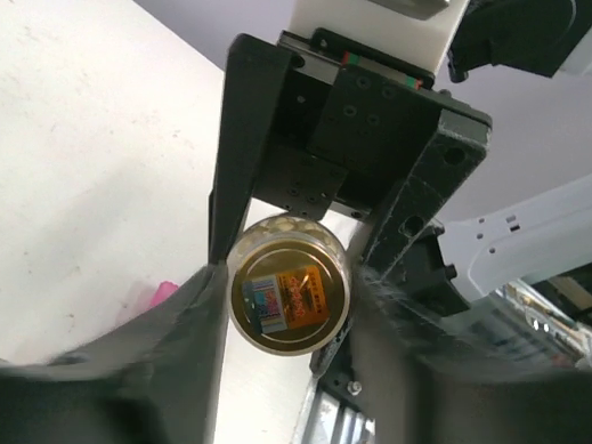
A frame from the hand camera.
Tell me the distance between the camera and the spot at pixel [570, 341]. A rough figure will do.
roughly 31 inches
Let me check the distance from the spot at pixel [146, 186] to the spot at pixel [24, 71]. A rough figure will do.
roughly 7 inches
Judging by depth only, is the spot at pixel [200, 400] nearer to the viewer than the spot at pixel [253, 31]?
yes
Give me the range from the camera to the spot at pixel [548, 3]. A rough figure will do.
roughly 8 inches
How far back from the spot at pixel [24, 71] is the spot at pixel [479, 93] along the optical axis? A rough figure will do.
roughly 7 inches
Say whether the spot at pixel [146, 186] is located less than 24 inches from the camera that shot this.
yes
